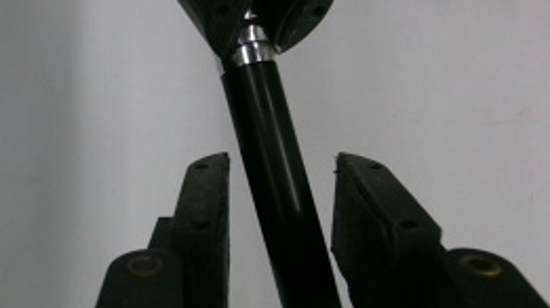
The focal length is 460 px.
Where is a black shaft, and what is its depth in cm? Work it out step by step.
Location: (256, 95)
Opposite edges: (269, 249), (322, 235)
Apparent size = √((322 - 269)² + (249 - 235)²) = 55 px
True size ≈ 1.1 cm
Depth = focal length · true size / apparent size = 460 · 1.1 / 55 = 9.2 cm
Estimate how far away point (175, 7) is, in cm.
20.1
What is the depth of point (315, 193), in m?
0.23
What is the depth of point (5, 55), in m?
0.16
